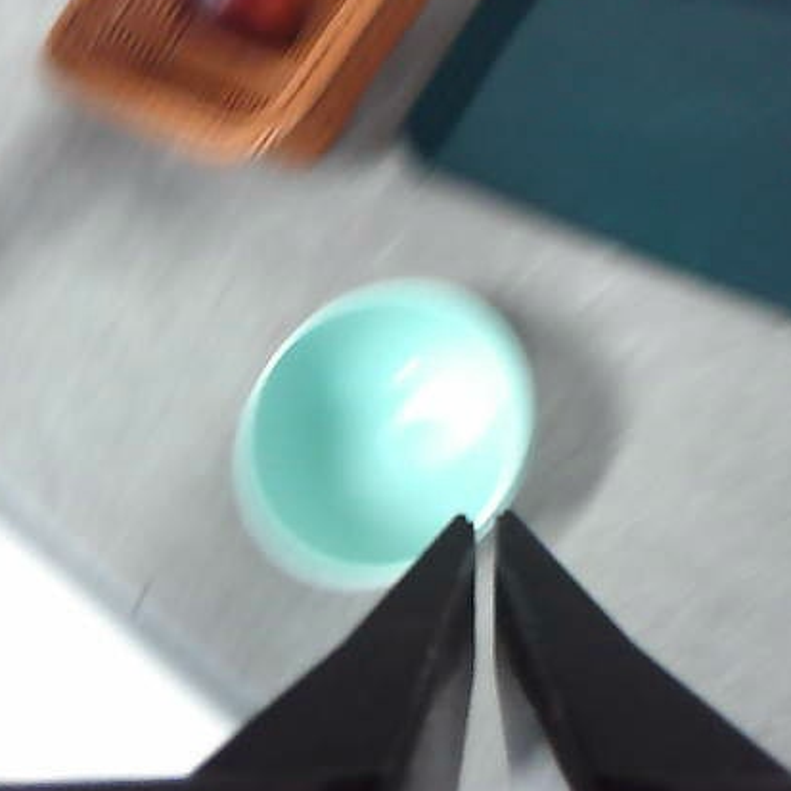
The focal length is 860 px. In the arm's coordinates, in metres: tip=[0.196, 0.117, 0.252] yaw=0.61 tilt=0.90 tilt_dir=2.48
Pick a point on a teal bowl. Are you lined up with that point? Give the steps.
Teal bowl: pixel (385, 422)
Spot straight below the gripper: (697, 690)
Gap right in the image ≈ -0.127 m
Gap up in the image ≈ 0.115 m
Image right, in the arm's axes = (cos(yaw), sin(yaw)) = (cos(0.61), sin(0.61)) = (0.820, 0.573)
Image up, in the arm's axes = (-sin(yaw), cos(yaw)) = (-0.573, 0.820)
Move = gap right * image right + gap up * image up = -0.127 * (0.820, 0.573) + 0.115 * (-0.573, 0.820) = (-0.170, 0.022) m
Goal = tip + move = (0.196, 0.117) + (-0.170, 0.022) = (0.026, 0.139) m
Distance to move = sqrt((-0.170)^2 + 0.022^2) = 0.171 m
Lined up (within 0.02 m)? 0.171 >= 0.02, so no
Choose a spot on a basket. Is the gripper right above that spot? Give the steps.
Basket: pixel (232, 98)
Spot straight below the gripper: (697, 690)
Gap right in the image ≈ -0.225 m
Gap up in the image ≈ 0.319 m
Image right, in the arm's axes = (cos(yaw), sin(yaw)) = (cos(0.61), sin(0.61)) = (0.820, 0.573)
Image up, in the arm's axes = (-sin(yaw), cos(yaw)) = (-0.573, 0.820)
Move = gap right * image right + gap up * image up = -0.225 * (0.820, 0.573) + 0.319 * (-0.573, 0.820) = (-0.367, 0.133) m
Goal = tip + move = (0.196, 0.117) + (-0.367, 0.133) = (-0.171, 0.250) m
Distance to move = sqrt((-0.367)^2 + 0.133^2) = 0.390 m
Lined up (within 0.02 m)? 0.390 >= 0.02, so no
